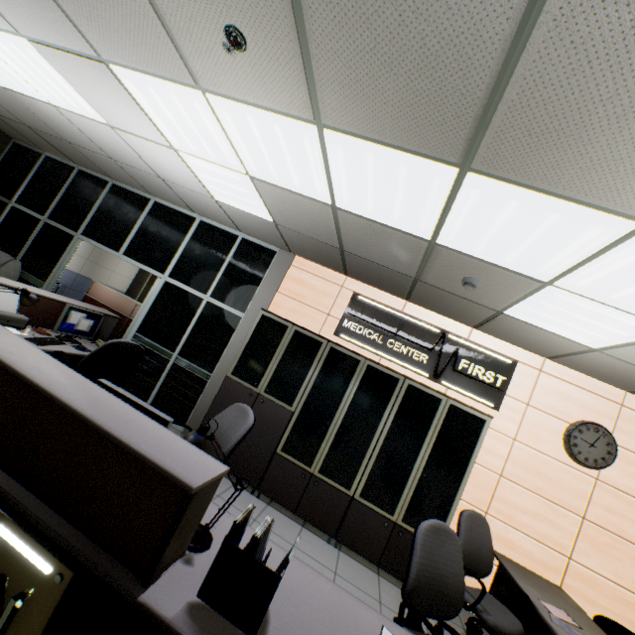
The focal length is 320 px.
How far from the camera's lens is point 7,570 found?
1.33m

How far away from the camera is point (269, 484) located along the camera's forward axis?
13.2 feet

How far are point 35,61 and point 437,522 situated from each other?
5564mm

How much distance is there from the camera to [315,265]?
17.0 ft

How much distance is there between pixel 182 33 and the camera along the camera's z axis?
1964 mm

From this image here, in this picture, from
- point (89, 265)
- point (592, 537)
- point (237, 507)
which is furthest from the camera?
point (89, 265)

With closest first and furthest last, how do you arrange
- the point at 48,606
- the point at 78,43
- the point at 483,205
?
the point at 48,606 < the point at 483,205 < the point at 78,43

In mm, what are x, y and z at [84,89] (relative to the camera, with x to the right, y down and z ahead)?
(-2383, -2332, 3252)

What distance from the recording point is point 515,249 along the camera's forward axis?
2.43 m

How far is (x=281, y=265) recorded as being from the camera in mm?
5238

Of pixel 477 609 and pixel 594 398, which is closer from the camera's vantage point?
pixel 477 609

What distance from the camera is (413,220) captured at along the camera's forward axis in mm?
2707

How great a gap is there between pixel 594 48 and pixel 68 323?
4.79 metres

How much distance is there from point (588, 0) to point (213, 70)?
6.66 ft

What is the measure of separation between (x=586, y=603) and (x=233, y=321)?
5.79 m

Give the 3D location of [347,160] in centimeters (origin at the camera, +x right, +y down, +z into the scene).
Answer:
(23, -117, 236)

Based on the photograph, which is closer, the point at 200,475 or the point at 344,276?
the point at 200,475

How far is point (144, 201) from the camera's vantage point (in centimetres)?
602

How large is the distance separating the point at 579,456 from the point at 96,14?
6398 millimetres

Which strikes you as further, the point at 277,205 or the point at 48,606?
the point at 277,205

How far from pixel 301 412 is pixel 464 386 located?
7.48 feet

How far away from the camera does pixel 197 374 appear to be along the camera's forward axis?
5.09m

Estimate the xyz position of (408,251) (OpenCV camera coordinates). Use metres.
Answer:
(0.94, -0.68, 3.27)
